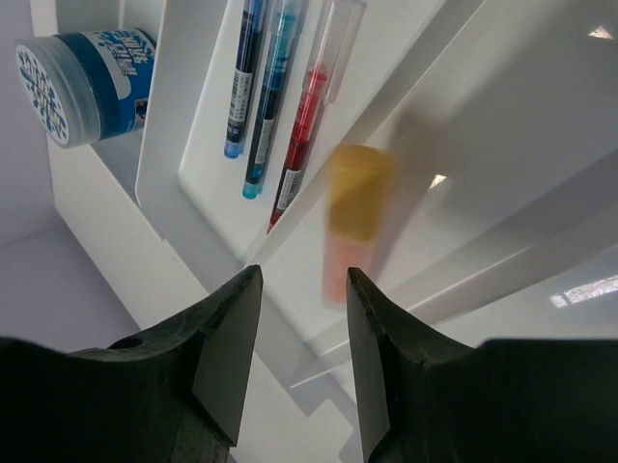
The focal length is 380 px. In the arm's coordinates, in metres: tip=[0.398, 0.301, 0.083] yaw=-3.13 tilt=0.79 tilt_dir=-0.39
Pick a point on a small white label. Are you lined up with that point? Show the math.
Small white label: pixel (241, 89)
Spot straight below the gripper: (362, 236)
Error right in the image ≈ -0.086 m
Error up in the image ≈ 0.050 m
Image right, in the arm's axes = (cos(yaw), sin(yaw)) = (cos(-3.13), sin(-3.13)) = (-1.000, -0.012)
Image up, in the arm's axes = (-sin(yaw), cos(yaw)) = (0.012, -1.000)
Move = error right · image right + error up · image up = -0.086 · (-1.000, -0.012) + 0.050 · (0.012, -1.000) = (0.087, -0.049) m
Target = tip + move = (0.398, 0.301) + (0.087, -0.049) = (0.485, 0.252) m
Length of the move = √(0.087² + (-0.049)²) = 0.100 m
Lined up (within 0.02 m)? 0.100 ≥ 0.02, so no
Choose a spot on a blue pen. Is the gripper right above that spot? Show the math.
Blue pen: pixel (273, 72)
Spot straight below the gripper: (362, 236)
Error right in the image ≈ -0.064 m
Error up in the image ≈ 0.061 m
Image right, in the arm's axes = (cos(yaw), sin(yaw)) = (cos(-3.13), sin(-3.13)) = (-1.000, -0.012)
Image up, in the arm's axes = (-sin(yaw), cos(yaw)) = (0.012, -1.000)
Move = error right · image right + error up · image up = -0.064 · (-1.000, -0.012) + 0.061 · (0.012, -1.000) = (0.065, -0.060) m
Target = tip + move = (0.398, 0.301) + (0.065, -0.060) = (0.463, 0.241) m
Length of the move = √(0.065² + (-0.060)²) = 0.088 m
Lined up (within 0.02 m)? 0.088 ≥ 0.02, so no
